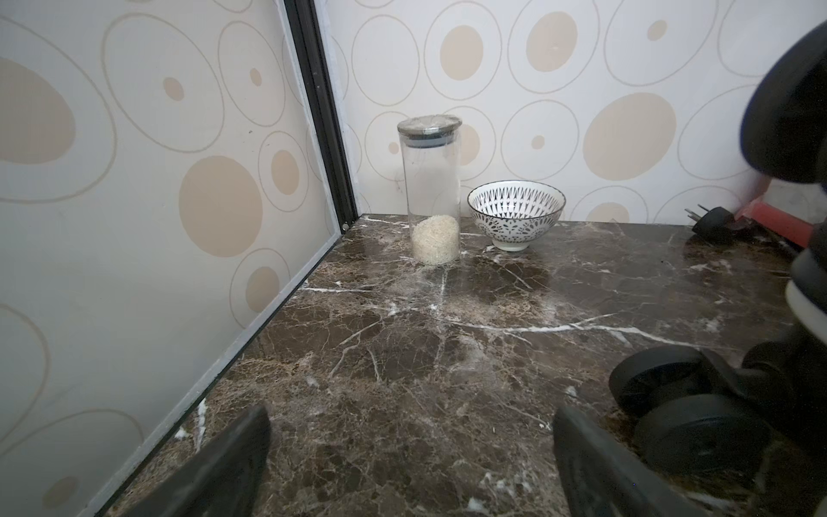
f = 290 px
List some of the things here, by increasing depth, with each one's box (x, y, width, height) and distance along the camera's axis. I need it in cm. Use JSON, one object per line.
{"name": "black power plug", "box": [685, 205, 68, 39], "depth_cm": 33.2}
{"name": "white patterned bowl", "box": [468, 180, 98, 72], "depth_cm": 40.7}

